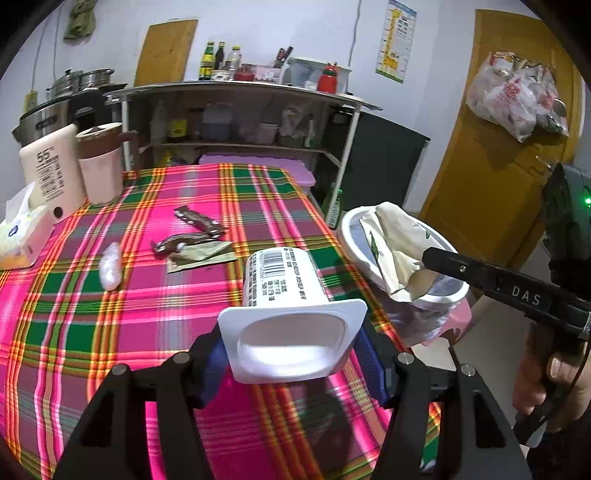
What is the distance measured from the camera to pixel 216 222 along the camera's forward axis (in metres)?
0.286

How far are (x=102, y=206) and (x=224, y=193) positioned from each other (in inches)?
9.14

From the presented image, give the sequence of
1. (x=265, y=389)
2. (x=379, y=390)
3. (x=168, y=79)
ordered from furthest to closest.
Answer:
(x=168, y=79), (x=265, y=389), (x=379, y=390)

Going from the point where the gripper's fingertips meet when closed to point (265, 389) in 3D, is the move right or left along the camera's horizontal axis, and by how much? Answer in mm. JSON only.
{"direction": "left", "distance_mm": 20}

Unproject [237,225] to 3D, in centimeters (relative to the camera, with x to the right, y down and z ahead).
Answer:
(-7.6, -3.9, 30.6)

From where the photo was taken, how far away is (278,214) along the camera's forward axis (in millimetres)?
346

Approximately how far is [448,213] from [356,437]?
5.259 feet

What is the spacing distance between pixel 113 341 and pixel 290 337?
17.1 centimetres

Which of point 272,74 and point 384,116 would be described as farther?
point 384,116

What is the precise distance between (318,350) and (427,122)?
69.53 inches

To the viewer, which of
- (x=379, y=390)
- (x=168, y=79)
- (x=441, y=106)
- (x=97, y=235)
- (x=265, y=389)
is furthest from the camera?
(x=441, y=106)

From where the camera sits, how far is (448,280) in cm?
34.2

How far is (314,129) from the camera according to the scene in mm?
1127

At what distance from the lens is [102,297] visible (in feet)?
0.568

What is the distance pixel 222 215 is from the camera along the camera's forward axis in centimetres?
31.8

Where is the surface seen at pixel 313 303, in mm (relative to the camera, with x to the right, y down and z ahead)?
(8, 20, 88)

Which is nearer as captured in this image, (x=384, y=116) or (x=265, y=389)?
(x=265, y=389)

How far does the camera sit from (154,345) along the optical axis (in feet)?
0.513

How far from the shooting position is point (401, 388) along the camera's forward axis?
0.060m

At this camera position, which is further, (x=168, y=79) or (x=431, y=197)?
(x=431, y=197)

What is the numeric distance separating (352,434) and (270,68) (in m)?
1.387

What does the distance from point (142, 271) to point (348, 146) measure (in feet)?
3.190

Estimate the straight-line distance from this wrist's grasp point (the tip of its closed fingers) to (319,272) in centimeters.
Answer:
13.7

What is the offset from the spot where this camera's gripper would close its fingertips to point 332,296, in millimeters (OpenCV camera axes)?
(43, 11, 108)

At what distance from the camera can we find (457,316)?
0.690 m

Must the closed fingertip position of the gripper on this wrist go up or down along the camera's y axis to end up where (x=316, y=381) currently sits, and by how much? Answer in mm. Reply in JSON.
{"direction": "down", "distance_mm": 69}

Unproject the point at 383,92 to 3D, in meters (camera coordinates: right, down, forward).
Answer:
(0.598, -1.060, 1.132)
